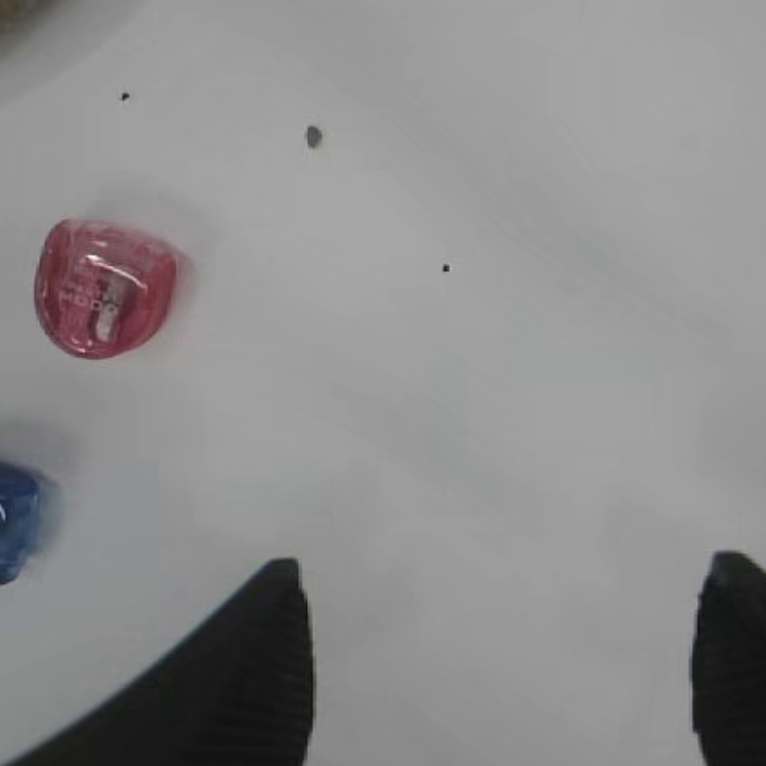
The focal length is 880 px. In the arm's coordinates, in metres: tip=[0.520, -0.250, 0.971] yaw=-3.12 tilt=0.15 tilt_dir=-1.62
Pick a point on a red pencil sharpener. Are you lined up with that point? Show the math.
Red pencil sharpener: at (105, 276)
Going straight down, the gripper lands at: (482, 325)
Error right in the image ≈ -0.115 m
Error up in the image ≈ 0.019 m
Image right, in the arm's axes = (cos(yaw), sin(yaw)) = (cos(-3.12), sin(-3.12)) = (-1.000, -0.022)
Image up, in the arm's axes = (-sin(yaw), cos(yaw)) = (0.022, -1.000)
Move = error right × image right + error up × image up = -0.115 × (-1.000, -0.022) + 0.019 × (0.022, -1.000) = (0.115, -0.016) m
New position = tip + move = (0.520, -0.250) + (0.115, -0.016) = (0.635, -0.266) m
Length of the move = √(0.115² + (-0.016)²) = 0.116 m
Lined up (within 0.02 m)? 0.116 ≥ 0.02, so no
